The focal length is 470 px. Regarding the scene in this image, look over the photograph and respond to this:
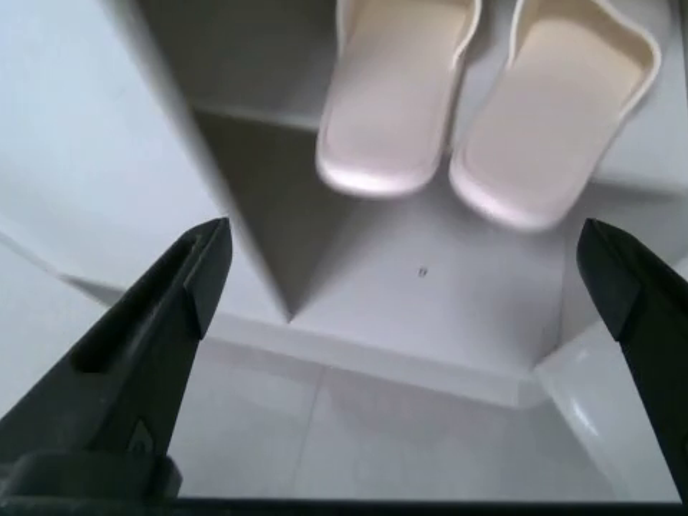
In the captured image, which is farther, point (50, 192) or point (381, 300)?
point (381, 300)

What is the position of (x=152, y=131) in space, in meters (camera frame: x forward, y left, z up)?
(0.238, 0.094, 0.063)

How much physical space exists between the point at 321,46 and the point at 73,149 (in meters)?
0.176

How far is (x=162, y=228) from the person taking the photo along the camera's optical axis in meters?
0.342

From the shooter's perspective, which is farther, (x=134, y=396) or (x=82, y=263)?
(x=82, y=263)

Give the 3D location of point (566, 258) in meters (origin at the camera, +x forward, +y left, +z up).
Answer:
(0.472, -0.233, 0.000)

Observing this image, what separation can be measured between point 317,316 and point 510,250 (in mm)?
216

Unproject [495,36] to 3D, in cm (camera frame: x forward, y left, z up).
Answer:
(29.7, -9.9, 14.5)

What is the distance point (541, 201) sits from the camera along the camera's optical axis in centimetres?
23.9

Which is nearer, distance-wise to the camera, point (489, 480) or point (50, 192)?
point (50, 192)

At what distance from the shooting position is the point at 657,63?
0.261 m

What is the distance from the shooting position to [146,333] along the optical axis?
0.090 m

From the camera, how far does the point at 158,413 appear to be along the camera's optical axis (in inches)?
3.64

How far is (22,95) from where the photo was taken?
242 mm

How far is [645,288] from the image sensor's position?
95 millimetres

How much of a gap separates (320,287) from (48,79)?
0.318 m

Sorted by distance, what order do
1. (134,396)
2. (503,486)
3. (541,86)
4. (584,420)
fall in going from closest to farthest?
(134,396) < (541,86) < (584,420) < (503,486)

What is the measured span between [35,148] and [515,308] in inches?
16.37

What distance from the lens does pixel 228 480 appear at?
585 mm

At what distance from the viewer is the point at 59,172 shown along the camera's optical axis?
30.7cm

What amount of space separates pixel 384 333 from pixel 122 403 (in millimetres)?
408

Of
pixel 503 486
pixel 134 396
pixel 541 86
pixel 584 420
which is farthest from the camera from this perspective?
pixel 503 486

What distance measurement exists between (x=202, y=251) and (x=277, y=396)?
1.741ft
